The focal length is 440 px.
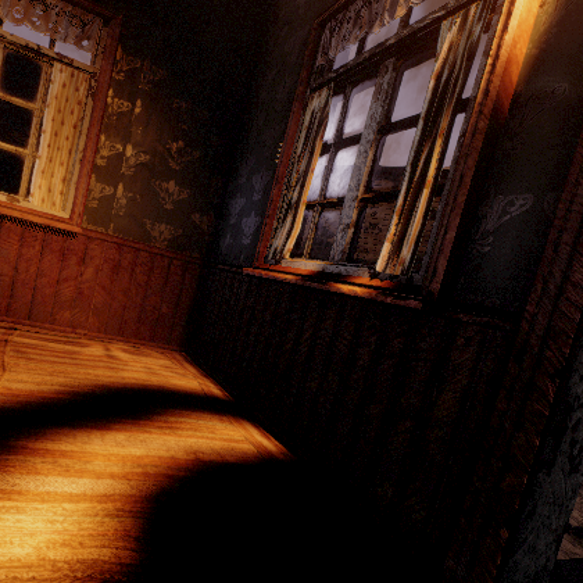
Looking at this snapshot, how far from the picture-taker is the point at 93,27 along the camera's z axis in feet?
10.8

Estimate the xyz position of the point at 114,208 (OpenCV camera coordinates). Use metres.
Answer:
(-1.46, -0.67, 3.54)

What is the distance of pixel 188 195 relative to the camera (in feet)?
12.5

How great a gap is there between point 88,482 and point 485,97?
1.81m

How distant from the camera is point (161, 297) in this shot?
377cm

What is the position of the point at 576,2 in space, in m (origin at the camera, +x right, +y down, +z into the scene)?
(0.85, -0.87, 1.54)

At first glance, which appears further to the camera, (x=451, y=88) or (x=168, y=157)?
(x=168, y=157)

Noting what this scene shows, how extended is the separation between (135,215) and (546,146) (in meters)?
2.98

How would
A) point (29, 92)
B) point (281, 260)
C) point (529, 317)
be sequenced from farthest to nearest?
point (29, 92) > point (281, 260) > point (529, 317)

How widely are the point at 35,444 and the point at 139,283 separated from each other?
2.39m

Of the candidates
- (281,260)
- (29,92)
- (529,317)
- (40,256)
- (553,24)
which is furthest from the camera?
(29,92)

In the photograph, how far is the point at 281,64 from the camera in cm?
353

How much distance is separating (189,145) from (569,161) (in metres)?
3.02

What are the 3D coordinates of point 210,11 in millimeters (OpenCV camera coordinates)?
(-690, -2261, 3759)

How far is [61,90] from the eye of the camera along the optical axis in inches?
127

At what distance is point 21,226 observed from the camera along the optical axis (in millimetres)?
3192

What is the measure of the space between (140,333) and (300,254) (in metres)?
16.0

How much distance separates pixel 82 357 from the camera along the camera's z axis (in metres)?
2.66

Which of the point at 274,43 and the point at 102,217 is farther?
the point at 274,43

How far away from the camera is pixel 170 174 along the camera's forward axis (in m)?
3.73

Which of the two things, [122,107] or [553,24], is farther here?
[122,107]

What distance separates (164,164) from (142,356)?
5.36 ft

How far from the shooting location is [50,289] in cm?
333
